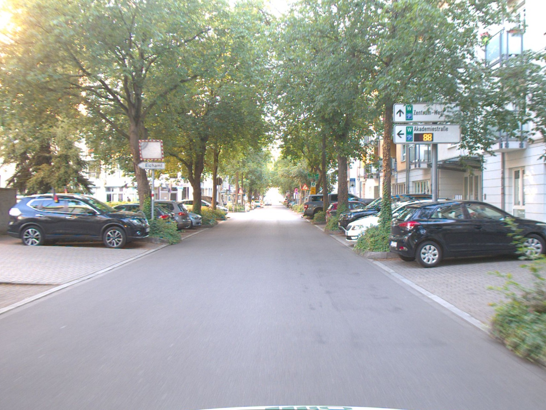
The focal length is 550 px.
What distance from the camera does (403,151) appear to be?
40.6 metres

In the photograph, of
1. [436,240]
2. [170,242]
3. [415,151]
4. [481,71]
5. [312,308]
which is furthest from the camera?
[415,151]

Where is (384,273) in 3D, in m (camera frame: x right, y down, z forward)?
(2.50, 1.45, 12.30)

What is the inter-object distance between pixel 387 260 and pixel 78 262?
26.9ft

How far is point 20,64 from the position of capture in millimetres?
14485

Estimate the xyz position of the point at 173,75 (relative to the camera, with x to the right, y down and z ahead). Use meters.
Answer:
(-3.90, -4.85, 21.67)

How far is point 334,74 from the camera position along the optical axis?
48.6 ft

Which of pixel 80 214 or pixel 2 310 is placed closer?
pixel 2 310

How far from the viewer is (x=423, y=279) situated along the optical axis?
11.2 metres

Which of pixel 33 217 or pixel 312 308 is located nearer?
pixel 312 308

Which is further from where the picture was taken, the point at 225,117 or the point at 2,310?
the point at 225,117

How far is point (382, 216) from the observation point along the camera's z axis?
16.8 meters

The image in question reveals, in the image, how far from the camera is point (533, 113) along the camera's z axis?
14.3 m

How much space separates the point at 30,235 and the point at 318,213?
22.5 m

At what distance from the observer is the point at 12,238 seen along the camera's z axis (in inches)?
840

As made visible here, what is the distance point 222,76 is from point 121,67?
4796 millimetres

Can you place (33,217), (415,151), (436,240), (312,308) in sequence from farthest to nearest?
(415,151) > (33,217) > (436,240) > (312,308)

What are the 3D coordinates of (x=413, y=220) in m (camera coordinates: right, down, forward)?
(3.35, 0.36, 13.13)

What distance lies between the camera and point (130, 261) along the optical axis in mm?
14970

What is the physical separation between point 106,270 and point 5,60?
5814mm

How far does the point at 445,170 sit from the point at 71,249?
21.2m

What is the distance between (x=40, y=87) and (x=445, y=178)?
22.0m

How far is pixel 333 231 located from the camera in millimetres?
26405
